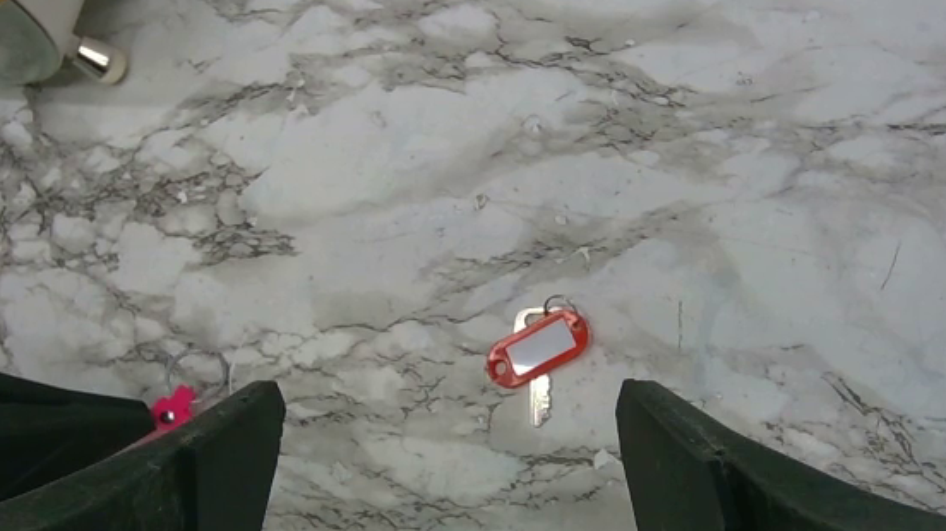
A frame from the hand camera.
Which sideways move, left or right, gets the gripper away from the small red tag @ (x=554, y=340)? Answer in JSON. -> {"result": "left"}
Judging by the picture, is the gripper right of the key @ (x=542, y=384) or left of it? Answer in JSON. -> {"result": "left"}
